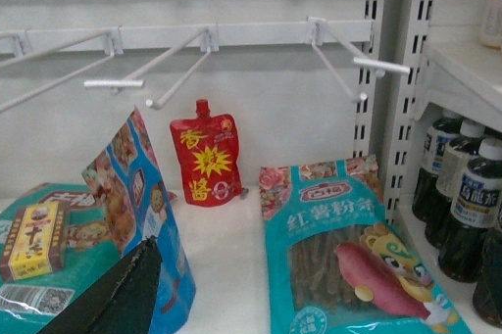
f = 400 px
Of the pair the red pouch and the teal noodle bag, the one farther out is the red pouch.
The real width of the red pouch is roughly 9.5 cm.
